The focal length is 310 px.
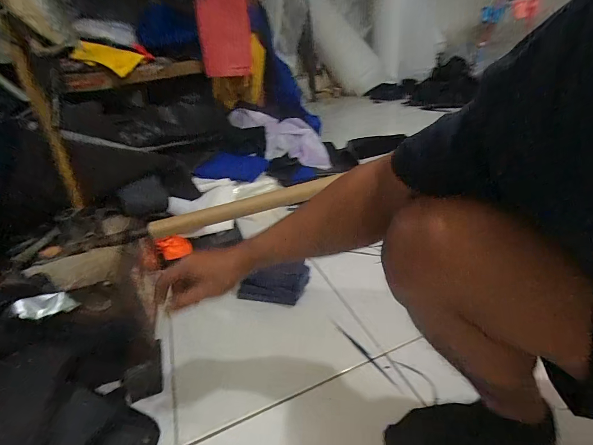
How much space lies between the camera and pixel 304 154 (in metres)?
1.550

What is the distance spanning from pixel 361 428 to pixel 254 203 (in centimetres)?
48.8

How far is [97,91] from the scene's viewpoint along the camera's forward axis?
4.331 ft

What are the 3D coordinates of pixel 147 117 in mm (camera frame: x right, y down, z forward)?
(-685, -485, 1448)

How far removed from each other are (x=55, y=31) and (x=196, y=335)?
3.720 ft

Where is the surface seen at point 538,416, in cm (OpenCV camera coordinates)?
(34.1, 27.3, 44.3)

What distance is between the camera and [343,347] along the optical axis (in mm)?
645

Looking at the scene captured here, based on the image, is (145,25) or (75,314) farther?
(145,25)

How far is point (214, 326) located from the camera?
0.718 metres

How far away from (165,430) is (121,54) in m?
1.405

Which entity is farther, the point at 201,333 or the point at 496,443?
the point at 201,333

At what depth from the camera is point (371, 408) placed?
0.539 m

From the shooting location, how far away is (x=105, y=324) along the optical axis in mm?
579

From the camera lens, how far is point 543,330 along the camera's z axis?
253mm

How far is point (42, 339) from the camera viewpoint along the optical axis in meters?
0.504

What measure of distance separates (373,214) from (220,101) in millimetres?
1439

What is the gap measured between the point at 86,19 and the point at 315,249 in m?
1.510

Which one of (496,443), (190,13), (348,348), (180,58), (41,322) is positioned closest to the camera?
(496,443)

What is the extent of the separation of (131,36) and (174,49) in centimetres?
17.6

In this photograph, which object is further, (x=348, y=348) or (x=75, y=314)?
(x=348, y=348)

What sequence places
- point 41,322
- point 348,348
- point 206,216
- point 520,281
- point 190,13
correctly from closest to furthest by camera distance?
1. point 520,281
2. point 41,322
3. point 348,348
4. point 206,216
5. point 190,13

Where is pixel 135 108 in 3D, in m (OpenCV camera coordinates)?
(-0.723, -0.511, 1.411)

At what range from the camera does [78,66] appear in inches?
48.93
